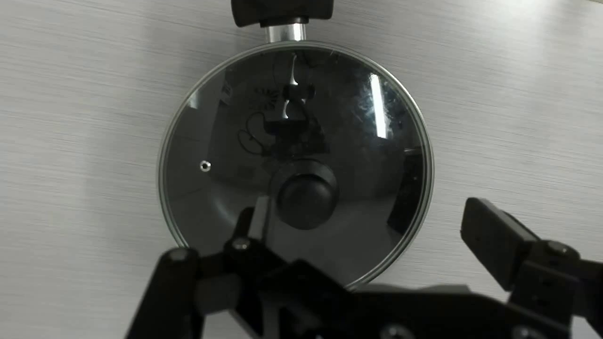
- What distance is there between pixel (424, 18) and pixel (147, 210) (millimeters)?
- 400 millimeters.
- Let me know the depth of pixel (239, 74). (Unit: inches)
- 11.5 inches.
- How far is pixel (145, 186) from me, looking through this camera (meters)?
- 0.418 meters.
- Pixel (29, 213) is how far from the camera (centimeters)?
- 41.5 centimeters.
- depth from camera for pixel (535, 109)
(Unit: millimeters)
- 435 millimeters.
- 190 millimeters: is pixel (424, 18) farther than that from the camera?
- Yes.
